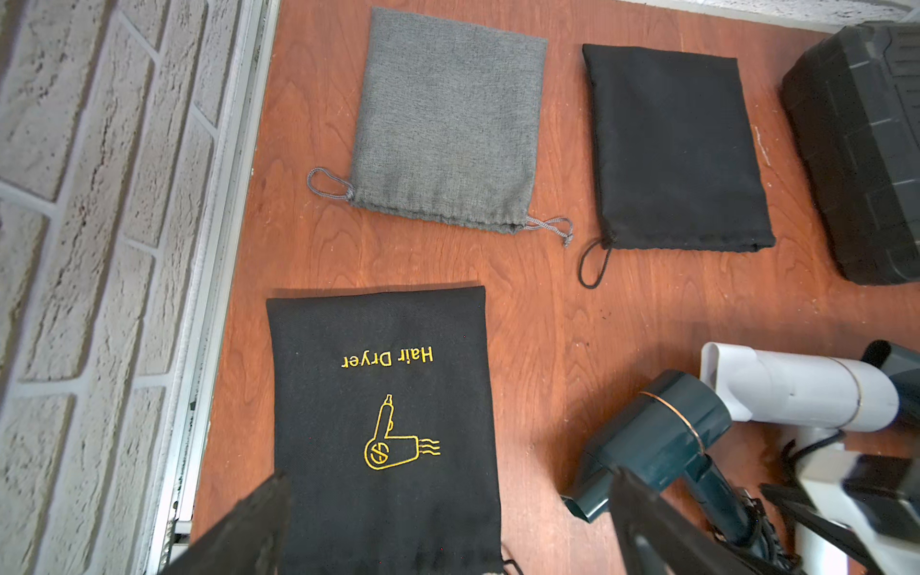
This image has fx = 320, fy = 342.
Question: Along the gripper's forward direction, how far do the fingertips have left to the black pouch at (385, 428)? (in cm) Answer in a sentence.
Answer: Ignoring sideways offset, the black pouch at (385, 428) is ahead of the fingertips along the tool axis by 16.2 cm.

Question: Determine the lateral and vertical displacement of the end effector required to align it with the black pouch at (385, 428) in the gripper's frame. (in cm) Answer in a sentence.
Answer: The sideways and vertical offset from the gripper's axis to the black pouch at (385, 428) is 6.5 cm left and 15.8 cm down.

